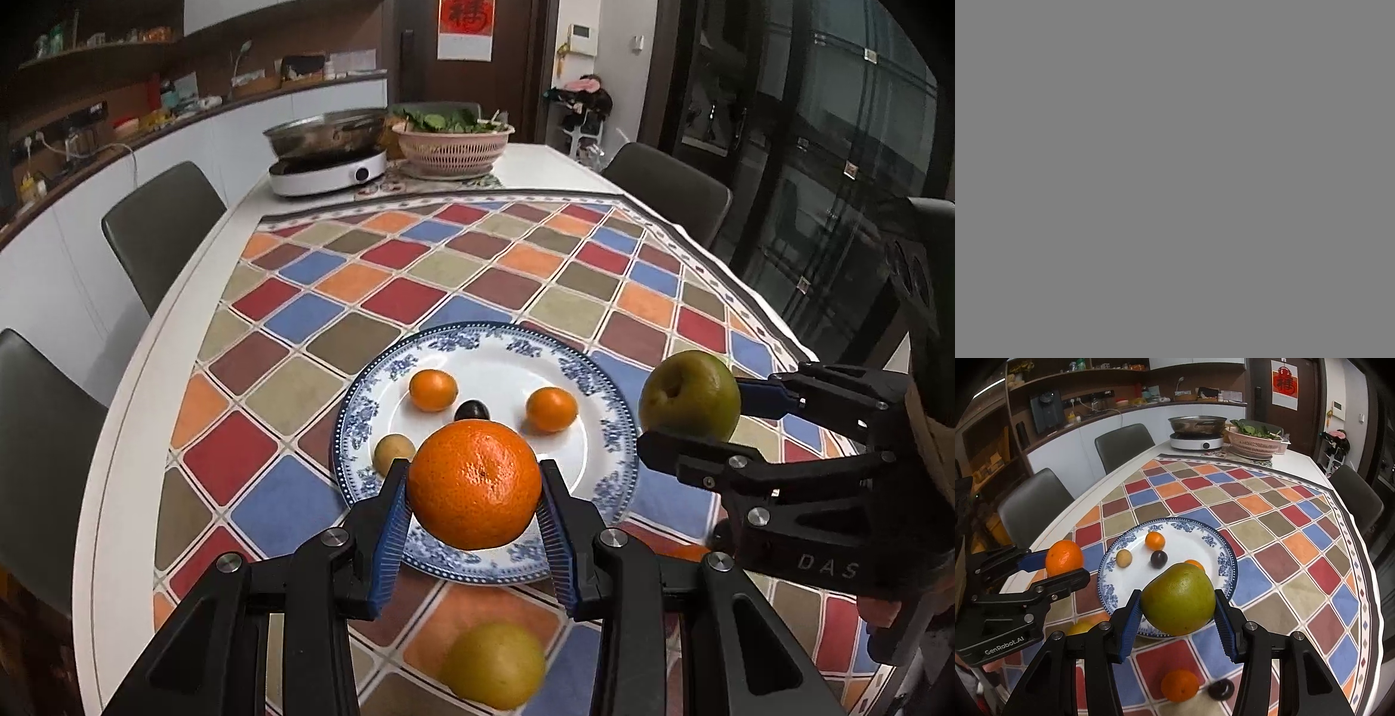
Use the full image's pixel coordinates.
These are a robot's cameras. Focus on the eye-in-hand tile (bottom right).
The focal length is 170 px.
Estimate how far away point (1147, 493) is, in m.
0.429
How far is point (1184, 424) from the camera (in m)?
0.565
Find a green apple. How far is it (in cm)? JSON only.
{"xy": [1179, 599], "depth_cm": 9.0}
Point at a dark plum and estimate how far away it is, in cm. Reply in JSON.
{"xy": [1221, 690], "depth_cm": 12.7}
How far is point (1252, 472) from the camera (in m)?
0.484
